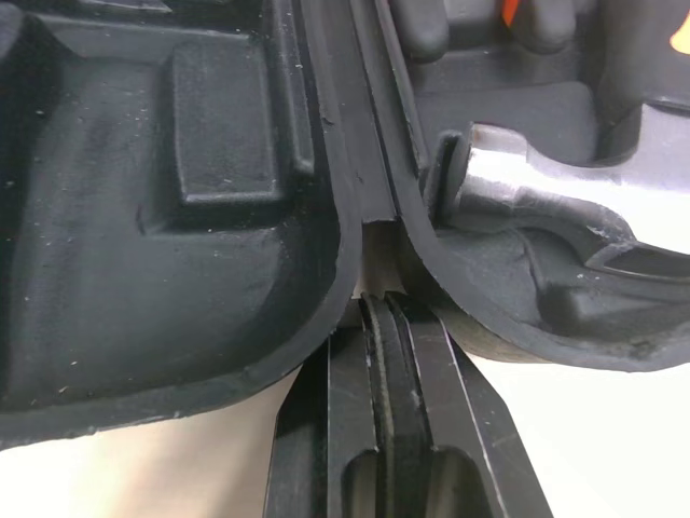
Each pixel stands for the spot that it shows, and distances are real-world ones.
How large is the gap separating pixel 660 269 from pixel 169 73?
0.126m

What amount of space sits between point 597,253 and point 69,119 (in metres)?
0.132

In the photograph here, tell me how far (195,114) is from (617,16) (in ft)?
0.374

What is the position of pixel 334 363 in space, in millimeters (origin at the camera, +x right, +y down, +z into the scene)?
(-1, 16, 67)

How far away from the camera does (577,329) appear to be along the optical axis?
3.56 inches

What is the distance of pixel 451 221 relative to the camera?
9.9 cm

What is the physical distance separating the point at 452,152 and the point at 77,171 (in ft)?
0.300

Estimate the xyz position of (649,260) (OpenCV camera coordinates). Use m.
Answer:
(0.065, 0.000, 0.089)

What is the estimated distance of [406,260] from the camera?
0.084 m

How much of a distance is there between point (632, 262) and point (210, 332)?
92mm

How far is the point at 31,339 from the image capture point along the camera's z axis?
8.9 cm

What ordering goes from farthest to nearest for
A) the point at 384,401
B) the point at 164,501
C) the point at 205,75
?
the point at 205,75 → the point at 164,501 → the point at 384,401

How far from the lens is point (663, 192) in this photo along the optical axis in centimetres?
9.0

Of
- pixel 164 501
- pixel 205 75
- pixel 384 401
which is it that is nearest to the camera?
pixel 384 401

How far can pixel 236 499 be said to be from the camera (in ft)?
0.283

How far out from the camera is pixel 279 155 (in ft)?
0.330

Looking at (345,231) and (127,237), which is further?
(127,237)

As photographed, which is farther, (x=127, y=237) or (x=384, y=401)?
(x=127, y=237)

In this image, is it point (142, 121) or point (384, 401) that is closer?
point (384, 401)

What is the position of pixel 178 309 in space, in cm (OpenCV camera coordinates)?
(-3.6, 1.0, 9.3)

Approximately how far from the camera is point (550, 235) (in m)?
0.100

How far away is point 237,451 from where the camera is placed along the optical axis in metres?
0.090

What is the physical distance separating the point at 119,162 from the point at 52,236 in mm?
24
